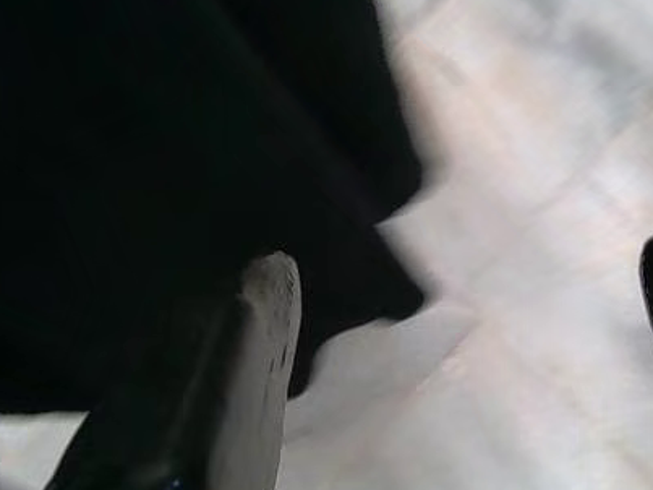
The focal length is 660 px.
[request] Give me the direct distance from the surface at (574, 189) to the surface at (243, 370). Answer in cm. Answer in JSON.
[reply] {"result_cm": 69.9}
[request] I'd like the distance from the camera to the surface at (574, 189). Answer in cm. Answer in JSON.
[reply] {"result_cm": 70.6}
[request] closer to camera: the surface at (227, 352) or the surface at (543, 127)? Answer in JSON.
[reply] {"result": "surface at (227, 352)"}
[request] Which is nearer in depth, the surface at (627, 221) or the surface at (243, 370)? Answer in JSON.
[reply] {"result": "surface at (243, 370)"}
